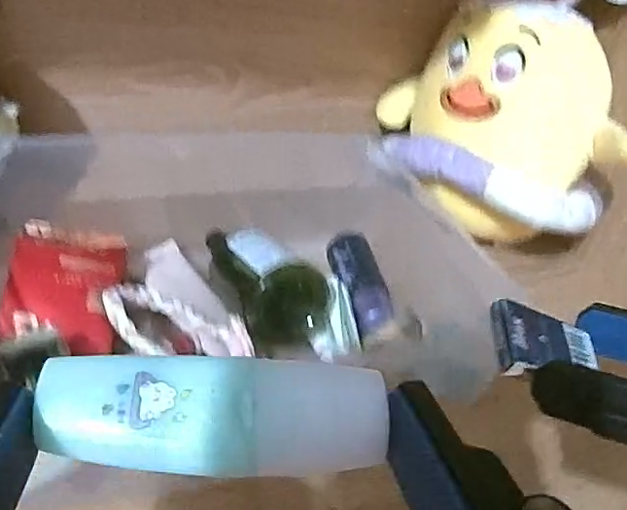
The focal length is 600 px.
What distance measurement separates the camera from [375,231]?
35.6 cm

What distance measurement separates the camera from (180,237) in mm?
337

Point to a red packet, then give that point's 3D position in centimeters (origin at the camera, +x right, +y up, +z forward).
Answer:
[63,281], at (-11.4, -1.3, 25.9)

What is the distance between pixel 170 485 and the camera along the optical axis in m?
0.223

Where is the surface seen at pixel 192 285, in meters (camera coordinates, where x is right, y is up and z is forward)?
(-0.062, -0.016, 0.303)

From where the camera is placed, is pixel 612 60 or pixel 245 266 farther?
pixel 612 60

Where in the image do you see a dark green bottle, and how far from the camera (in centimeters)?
(272, 286), 26.4 centimeters

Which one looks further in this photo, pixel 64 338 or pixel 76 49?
pixel 76 49

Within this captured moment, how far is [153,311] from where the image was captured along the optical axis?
0.919 ft

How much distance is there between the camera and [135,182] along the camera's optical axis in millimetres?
300

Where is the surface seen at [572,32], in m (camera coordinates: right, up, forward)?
(0.183, 0.148, 0.364)

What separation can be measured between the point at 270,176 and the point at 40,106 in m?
0.165

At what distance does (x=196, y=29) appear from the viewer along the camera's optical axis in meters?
0.379

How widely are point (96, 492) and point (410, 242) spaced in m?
0.208

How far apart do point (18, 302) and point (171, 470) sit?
0.589ft

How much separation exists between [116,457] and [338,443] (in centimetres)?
4.3

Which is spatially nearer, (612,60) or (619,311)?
(619,311)

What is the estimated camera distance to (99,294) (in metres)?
0.262

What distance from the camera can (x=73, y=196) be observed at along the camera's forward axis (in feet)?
0.942
